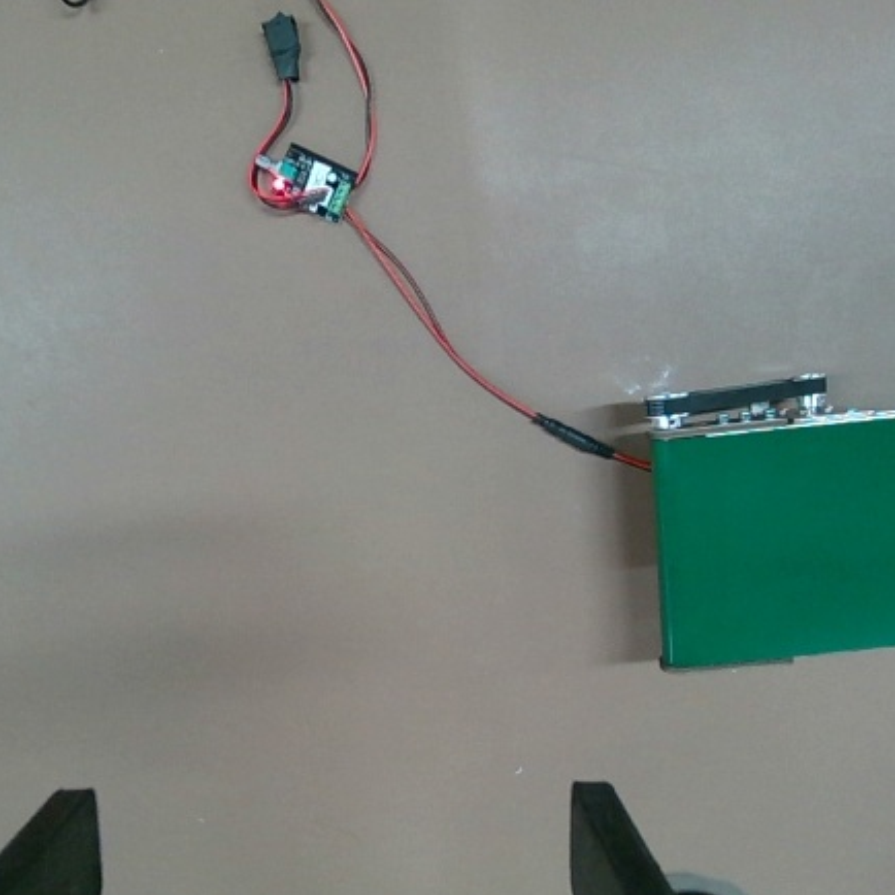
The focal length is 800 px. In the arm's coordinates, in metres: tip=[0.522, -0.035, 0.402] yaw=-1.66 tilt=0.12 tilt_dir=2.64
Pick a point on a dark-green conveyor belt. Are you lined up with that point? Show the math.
Dark-green conveyor belt: at (850, 537)
Going straight down, the gripper lands at: (402, 474)
Offset right in the image ≈ 0.280 m
Offset up in the image ≈ -0.032 m
Image right, in the arm's axes = (cos(yaw), sin(yaw)) = (cos(-1.66), sin(-1.66)) = (-0.089, -0.996)
Image up, in the arm's axes = (-sin(yaw), cos(yaw)) = (0.996, -0.089)
Move = offset right × image right + offset up × image up = 0.280 × (-0.089, -0.996) + (-0.032) × (0.996, -0.089) = (-0.057, -0.276) m
Goal = tip + move = (0.522, -0.035) + (-0.057, -0.276) = (0.465, -0.311) m
Length of the move = √((-0.057)² + (-0.276)²) = 0.282 m
Lined up (within 0.02 m)? 0.282 ≥ 0.02, so no
